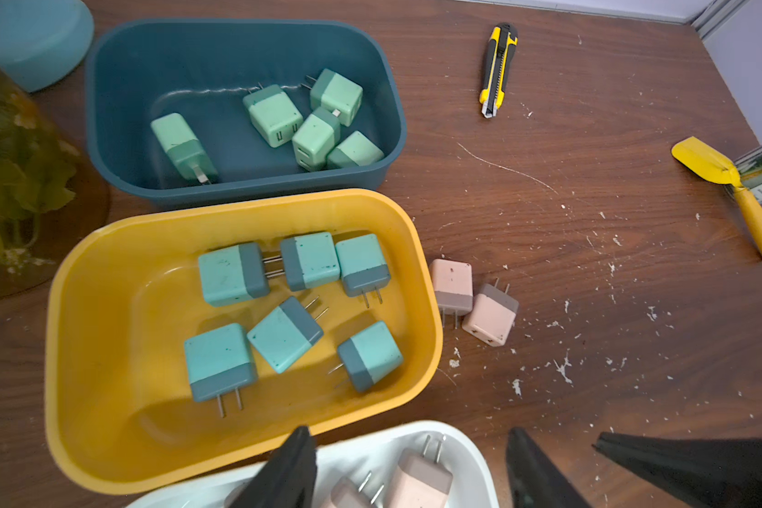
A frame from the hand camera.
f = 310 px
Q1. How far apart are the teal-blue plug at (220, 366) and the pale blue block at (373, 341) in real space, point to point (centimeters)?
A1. roughly 11.6 centimeters

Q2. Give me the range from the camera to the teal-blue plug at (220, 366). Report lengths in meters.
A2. I'd estimate 0.231 meters.

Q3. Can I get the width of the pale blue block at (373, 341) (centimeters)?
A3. I'd say 3.0 centimeters.

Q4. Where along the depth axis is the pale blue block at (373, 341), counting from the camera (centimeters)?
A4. About 25.8 centimeters.

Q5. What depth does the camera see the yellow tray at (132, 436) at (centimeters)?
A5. Maybe 21.5 centimeters.

